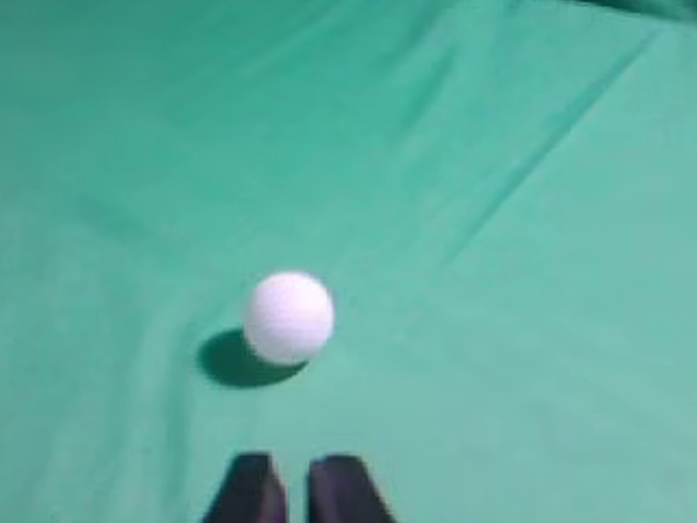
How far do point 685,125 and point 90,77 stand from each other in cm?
36.6

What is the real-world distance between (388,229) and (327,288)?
5.2 centimetres

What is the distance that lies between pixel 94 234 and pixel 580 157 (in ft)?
0.850

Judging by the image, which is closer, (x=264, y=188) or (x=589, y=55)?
(x=264, y=188)

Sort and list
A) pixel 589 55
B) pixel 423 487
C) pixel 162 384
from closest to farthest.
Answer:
pixel 423 487, pixel 162 384, pixel 589 55

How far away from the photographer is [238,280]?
0.515 metres

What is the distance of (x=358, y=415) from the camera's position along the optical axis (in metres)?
0.443

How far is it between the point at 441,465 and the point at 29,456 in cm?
16.7

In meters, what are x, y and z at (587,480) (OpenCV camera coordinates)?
(0.089, 0.082, 0.412)

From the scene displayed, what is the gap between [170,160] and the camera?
0.600 m

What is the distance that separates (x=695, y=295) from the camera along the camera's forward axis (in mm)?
486

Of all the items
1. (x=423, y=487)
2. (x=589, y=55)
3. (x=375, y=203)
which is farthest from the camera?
(x=589, y=55)

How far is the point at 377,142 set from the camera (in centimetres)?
59.7

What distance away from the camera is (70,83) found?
2.225 feet

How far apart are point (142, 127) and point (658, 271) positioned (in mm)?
306

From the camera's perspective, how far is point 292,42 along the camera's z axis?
698 millimetres

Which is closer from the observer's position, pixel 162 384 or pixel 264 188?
pixel 162 384

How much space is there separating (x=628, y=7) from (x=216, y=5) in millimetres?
282

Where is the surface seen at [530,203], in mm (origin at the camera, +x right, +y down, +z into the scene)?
(92, -29, 545)

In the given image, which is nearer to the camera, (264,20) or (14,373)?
(14,373)

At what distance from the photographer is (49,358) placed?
48.2 centimetres

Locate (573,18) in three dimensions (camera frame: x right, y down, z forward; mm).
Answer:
(144, -156, 689)

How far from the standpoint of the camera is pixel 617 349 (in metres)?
0.463
